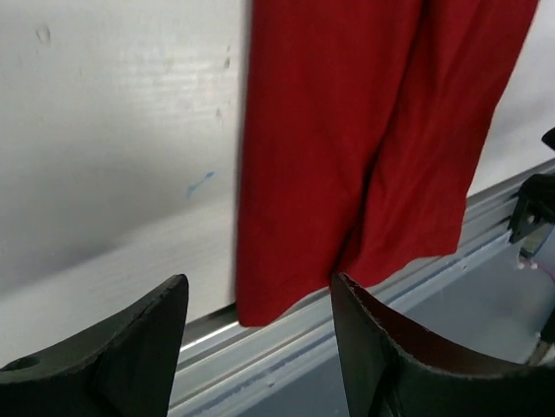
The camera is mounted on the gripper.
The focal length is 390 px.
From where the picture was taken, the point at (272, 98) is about 17.2 cm away.
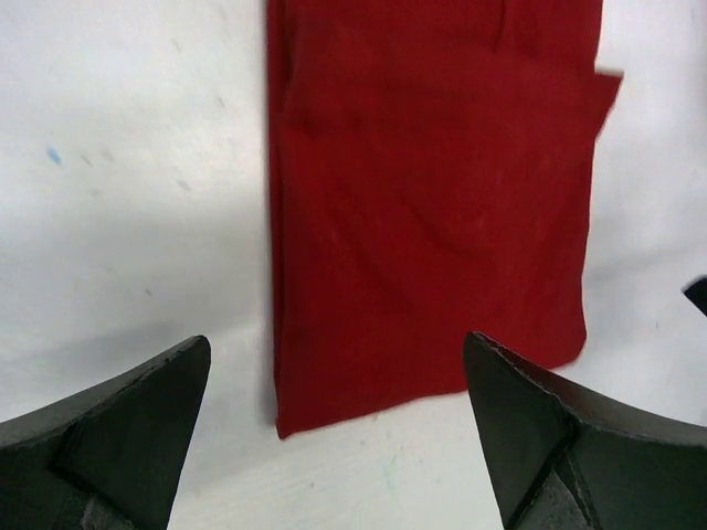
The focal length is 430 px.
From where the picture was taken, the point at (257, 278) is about 20.7 cm away.
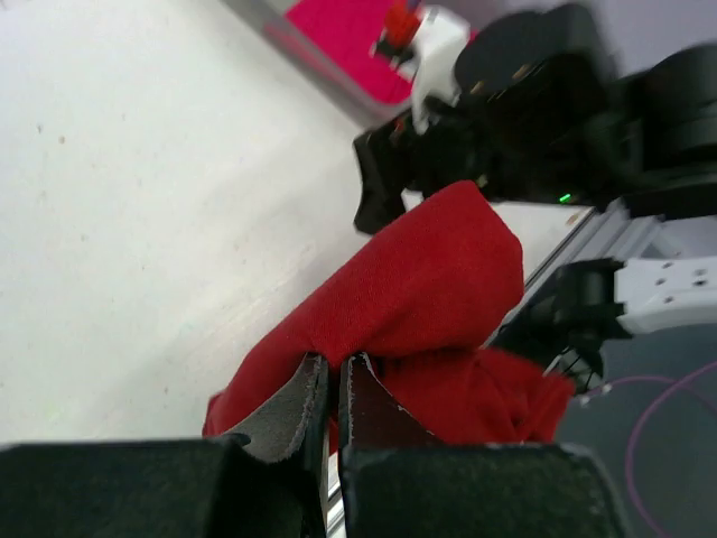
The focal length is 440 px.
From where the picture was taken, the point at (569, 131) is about 22.8 cm away.
